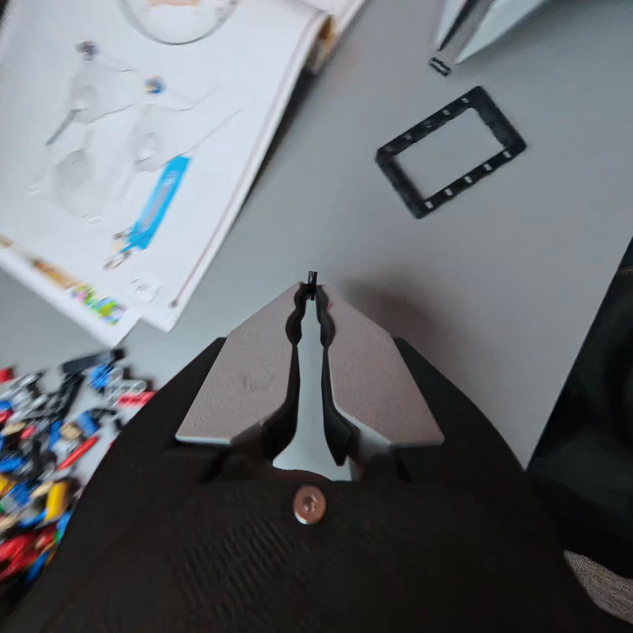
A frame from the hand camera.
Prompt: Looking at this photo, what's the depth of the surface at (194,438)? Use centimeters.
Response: 6.5 centimeters.

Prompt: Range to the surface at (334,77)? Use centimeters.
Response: 20.0 centimeters.

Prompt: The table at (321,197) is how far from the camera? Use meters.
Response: 0.194 meters.

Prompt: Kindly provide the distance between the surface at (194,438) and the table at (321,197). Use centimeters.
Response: 17.6 centimeters.

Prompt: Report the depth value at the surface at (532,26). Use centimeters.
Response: 20.1 centimeters.

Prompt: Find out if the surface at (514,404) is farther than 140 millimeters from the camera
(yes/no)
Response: Yes.

